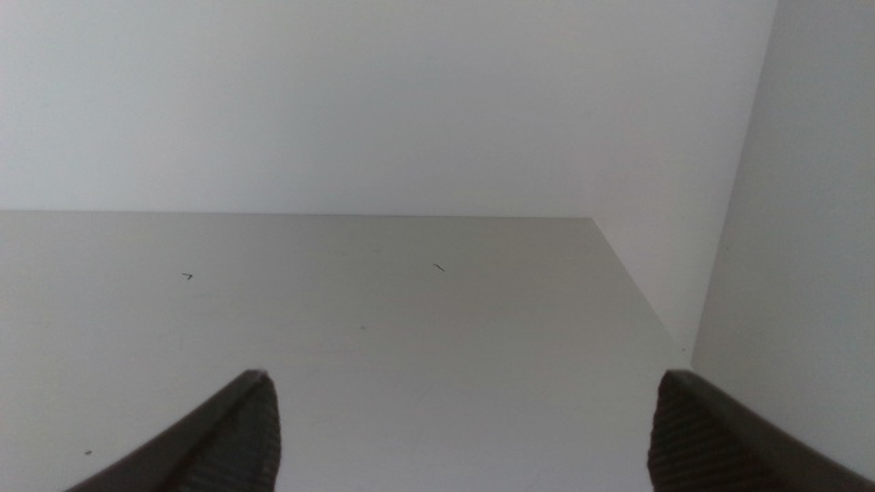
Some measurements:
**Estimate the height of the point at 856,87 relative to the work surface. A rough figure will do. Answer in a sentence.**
Measured up from the work surface, the point at 856,87 is at 17 centimetres.

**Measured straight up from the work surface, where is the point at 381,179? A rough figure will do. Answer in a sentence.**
Measured up from the work surface, the point at 381,179 is at 4 centimetres.

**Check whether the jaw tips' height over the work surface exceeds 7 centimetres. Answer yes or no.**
yes

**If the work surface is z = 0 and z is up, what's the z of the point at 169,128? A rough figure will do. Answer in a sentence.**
Relative to the work surface, the height of the point at 169,128 is 10 centimetres.

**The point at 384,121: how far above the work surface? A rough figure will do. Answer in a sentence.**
Relative to the work surface, the height of the point at 384,121 is 11 centimetres.

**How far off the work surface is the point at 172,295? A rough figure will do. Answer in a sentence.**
The point at 172,295 is 0 centimetres above the work surface.

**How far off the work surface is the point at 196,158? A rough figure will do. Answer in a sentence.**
Measured up from the work surface, the point at 196,158 is at 6 centimetres.

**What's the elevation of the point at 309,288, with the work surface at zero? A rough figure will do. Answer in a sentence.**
Relative to the work surface, the height of the point at 309,288 is 0 centimetres.

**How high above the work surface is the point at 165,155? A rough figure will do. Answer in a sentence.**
Relative to the work surface, the height of the point at 165,155 is 7 centimetres.

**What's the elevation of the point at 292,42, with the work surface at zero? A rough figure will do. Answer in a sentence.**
The point at 292,42 is 18 centimetres above the work surface.

